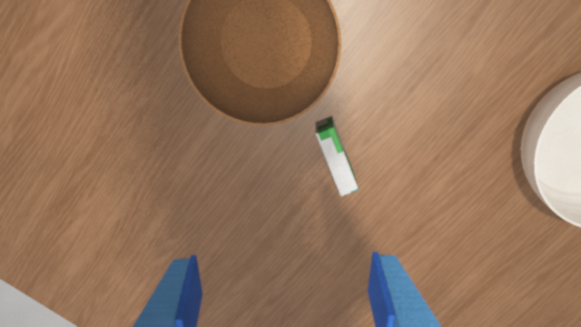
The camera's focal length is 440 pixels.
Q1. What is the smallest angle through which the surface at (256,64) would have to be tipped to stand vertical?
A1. 90°

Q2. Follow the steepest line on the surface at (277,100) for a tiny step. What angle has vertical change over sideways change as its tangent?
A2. 58°

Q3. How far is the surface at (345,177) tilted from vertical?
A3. 90°

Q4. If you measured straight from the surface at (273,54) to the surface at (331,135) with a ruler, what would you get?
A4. 79 mm

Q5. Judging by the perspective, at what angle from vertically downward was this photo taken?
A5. 19°

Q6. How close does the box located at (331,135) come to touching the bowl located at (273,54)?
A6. 20 mm

